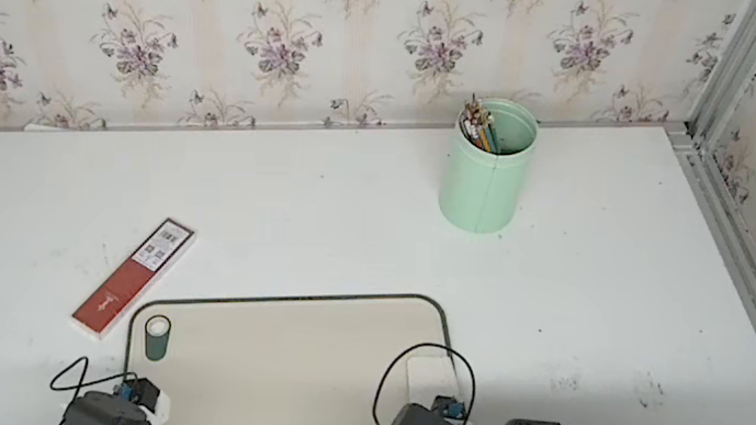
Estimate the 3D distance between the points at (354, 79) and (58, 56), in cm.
44.0
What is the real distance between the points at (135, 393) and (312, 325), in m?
0.289
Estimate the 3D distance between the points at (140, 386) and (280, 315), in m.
0.265
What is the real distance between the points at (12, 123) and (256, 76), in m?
0.390
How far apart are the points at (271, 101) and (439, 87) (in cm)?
25.9
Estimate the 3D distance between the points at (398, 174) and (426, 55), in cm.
18.1
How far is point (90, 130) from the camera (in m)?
1.267
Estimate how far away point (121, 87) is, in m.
1.215
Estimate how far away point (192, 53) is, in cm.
117.0
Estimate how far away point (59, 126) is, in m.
1.263
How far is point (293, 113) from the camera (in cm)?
125.4
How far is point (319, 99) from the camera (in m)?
1.242
